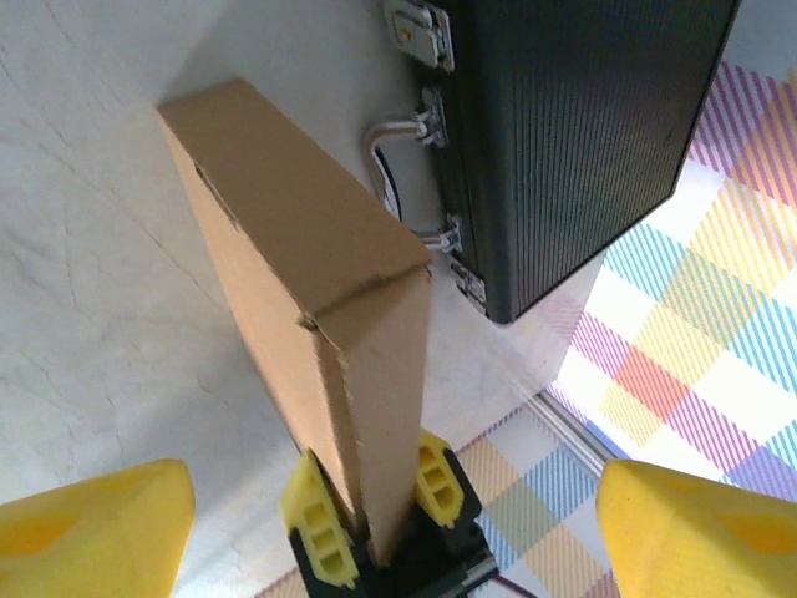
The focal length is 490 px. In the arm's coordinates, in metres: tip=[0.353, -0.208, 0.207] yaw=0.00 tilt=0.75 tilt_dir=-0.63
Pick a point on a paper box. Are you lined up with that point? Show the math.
Paper box: pixel (313, 275)
Going straight down, the gripper lands at: (101, 102)
Offset right in the picture: about 0.018 m
Offset up in the picture: about -0.004 m
Picture right, in the arm's axes = (cos(yaw), sin(yaw)) = (cos(0.00), sin(0.00)) = (1.000, 0.000)
Picture up, in the arm's axes = (-sin(yaw), cos(yaw)) = (0.000, 1.000)
Move = offset right * picture right + offset up * picture up = 0.018 * (1.000, 0.000) + (-0.004) * (0.000, 1.000) = (0.018, -0.004) m
Target = tip + move = (0.353, -0.208) + (0.018, -0.004) = (0.371, -0.212) m
Length of the move = sqrt(0.018^2 + (-0.004)^2) = 0.018 m
Lined up (within 0.02 m)? 0.018 < 0.02, so yes
